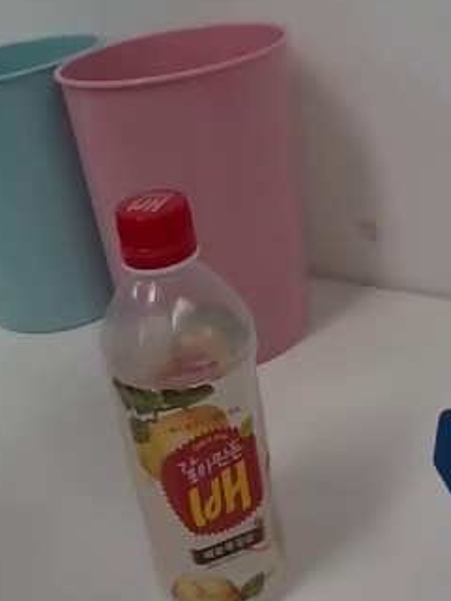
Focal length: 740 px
1. Does the surface at (101, 476) fall at a range of less than 270 millimetres from the camera?
no
2. Does the bottle located at (193, 414) fall at a range of less than 500 millimetres from the camera?
yes
3. Does the surface at (272, 2) fall at a range of less than 200 millimetres from the camera?
no
4. Does the surface at (160, 321) fall at a range of less than 650 millimetres from the camera?
yes
5. Does the surface at (307, 90) fall at a range of less than 300 millimetres from the camera?
no
6. Does the surface at (0, 562) fall at a range of less than 200 millimetres from the camera?
no
7. what depth is the surface at (356, 530) at
I need it in millimetres.
409 millimetres
